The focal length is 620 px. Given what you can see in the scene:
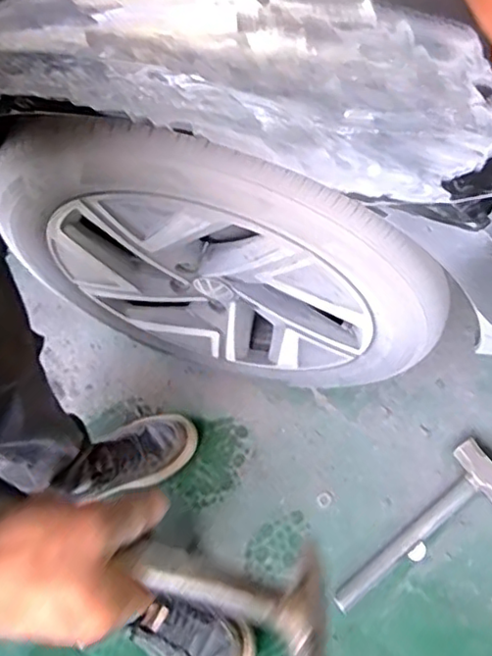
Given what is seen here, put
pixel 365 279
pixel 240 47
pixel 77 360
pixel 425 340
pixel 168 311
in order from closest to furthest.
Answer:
pixel 240 47
pixel 365 279
pixel 425 340
pixel 168 311
pixel 77 360

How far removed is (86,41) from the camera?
18.53 inches

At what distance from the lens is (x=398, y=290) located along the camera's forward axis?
2.363 ft

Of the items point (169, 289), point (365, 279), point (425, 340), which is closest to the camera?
point (365, 279)

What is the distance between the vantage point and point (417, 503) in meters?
1.049

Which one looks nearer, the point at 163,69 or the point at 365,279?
the point at 163,69

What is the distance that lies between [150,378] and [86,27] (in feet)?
2.747

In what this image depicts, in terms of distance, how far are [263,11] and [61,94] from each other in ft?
0.712

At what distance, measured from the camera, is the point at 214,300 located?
37.30 inches

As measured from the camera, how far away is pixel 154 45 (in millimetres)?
454

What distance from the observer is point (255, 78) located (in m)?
0.449

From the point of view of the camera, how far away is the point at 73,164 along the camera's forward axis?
684mm

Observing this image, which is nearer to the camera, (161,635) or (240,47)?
(240,47)

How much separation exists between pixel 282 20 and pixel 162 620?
0.843 m

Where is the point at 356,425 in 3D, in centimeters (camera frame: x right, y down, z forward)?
(19.7, 16.4, 112.4)

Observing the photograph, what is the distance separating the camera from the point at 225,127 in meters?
0.513

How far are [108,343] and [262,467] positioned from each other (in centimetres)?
39.1

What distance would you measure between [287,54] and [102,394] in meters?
0.916

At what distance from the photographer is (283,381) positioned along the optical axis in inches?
44.78

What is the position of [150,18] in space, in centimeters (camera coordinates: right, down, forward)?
(-7.1, -22.7, 43.6)

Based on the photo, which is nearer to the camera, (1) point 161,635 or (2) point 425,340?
(2) point 425,340

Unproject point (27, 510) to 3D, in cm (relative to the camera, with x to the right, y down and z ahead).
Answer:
(-11.3, 9.2, 37.0)

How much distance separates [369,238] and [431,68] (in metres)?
0.262
